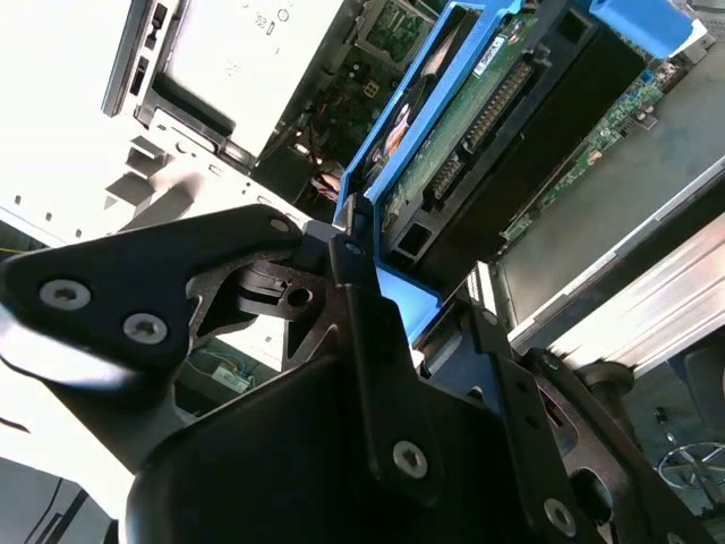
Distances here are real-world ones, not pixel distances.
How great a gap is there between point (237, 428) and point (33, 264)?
0.134 ft

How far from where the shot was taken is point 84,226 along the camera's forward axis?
0.564 metres

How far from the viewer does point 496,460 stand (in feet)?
0.266

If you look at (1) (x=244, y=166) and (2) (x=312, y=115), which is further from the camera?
(2) (x=312, y=115)

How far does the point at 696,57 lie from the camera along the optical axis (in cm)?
36.4

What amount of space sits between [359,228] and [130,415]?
0.289 feet

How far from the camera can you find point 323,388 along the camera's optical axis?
0.079 metres

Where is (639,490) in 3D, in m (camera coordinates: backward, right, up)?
(-0.092, 0.058, -0.046)

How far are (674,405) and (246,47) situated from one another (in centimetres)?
194.4

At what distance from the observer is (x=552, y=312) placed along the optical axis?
1.089ft

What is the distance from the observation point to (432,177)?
0.410ft

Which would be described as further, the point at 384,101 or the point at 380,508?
the point at 384,101

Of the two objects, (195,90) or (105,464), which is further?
(195,90)

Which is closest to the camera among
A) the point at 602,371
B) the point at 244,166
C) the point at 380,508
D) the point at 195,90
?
the point at 380,508

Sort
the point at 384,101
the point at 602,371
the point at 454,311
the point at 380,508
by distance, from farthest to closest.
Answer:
the point at 602,371
the point at 384,101
the point at 454,311
the point at 380,508

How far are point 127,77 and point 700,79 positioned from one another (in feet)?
1.397

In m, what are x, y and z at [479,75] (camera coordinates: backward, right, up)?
(-0.126, 0.034, 0.055)

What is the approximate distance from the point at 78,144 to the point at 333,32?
1.190ft

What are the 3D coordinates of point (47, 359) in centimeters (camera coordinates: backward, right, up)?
(-6.3, -4.5, -1.3)

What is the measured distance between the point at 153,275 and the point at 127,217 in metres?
0.470

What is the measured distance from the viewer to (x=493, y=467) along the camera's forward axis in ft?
0.266

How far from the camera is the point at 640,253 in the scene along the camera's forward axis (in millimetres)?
294

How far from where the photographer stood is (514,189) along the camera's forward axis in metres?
0.116
